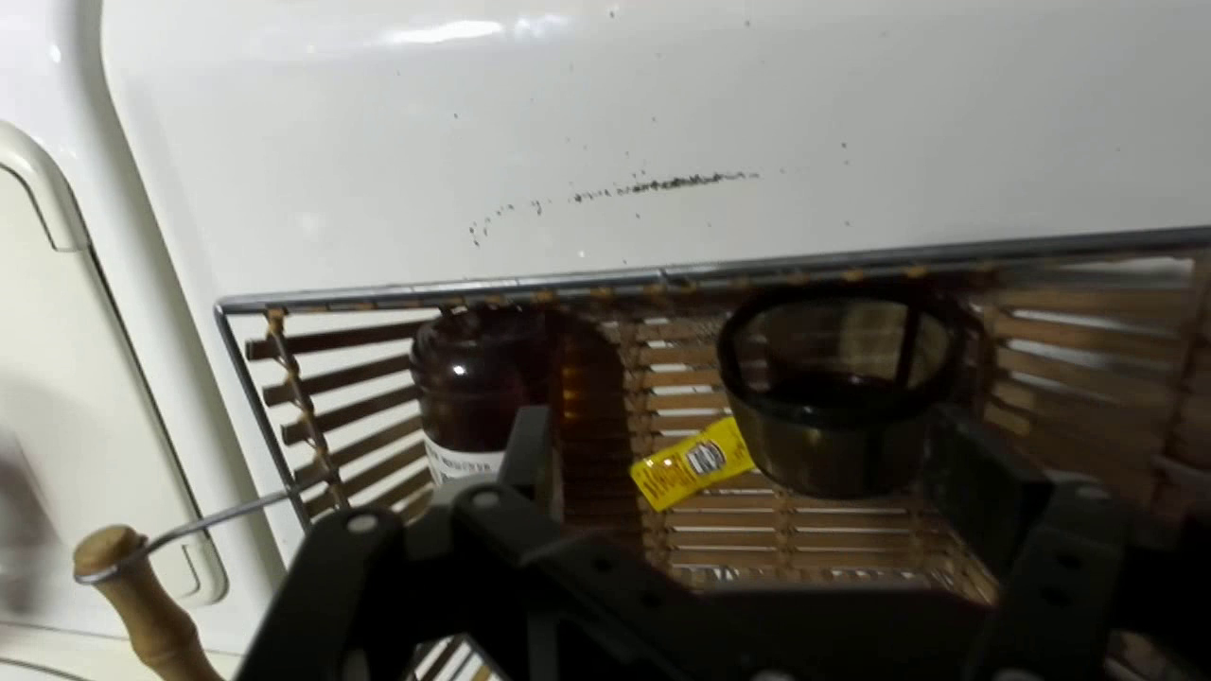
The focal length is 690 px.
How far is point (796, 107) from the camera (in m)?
0.278
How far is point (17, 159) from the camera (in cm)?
34.0
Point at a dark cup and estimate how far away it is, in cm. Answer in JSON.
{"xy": [837, 425], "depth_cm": 25.3}
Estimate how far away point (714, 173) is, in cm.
29.6
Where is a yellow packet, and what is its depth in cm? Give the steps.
Location: (694, 462)
Opposite edges: (679, 440), (702, 489)
Apparent span = √((702 - 679)² + (489 - 440)²) = 54 px
True span ≈ 3.2 cm
Distance = focal length × true span / apparent span = 690 × 3.2 / 54 = 40.9 cm
